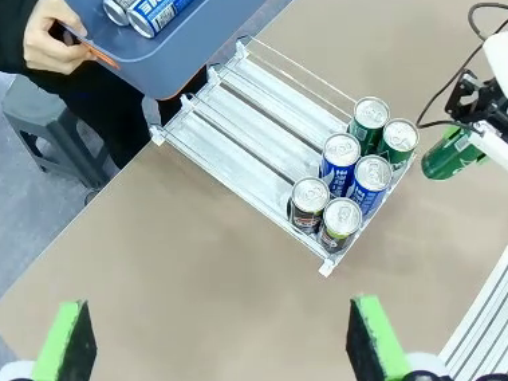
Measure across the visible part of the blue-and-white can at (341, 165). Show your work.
Physical size ≈ 4.4 cm
Opposite edges: (322, 159), (353, 169)
Size in pixels = sqrt((353 - 322)^2 + (169 - 159)^2) = 33 px
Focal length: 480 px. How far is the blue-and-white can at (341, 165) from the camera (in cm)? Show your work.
Depth = focal length * physical size / size in pixels = 480 * 4.4 / 33 = 64.0 cm
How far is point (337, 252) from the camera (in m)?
0.71
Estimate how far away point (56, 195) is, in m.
1.81
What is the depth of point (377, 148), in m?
0.69
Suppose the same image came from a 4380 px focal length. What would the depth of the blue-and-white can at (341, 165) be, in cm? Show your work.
Depth = focal length * physical size / size in pixels = 4380 * 4.4 / 33 = 584.0 cm
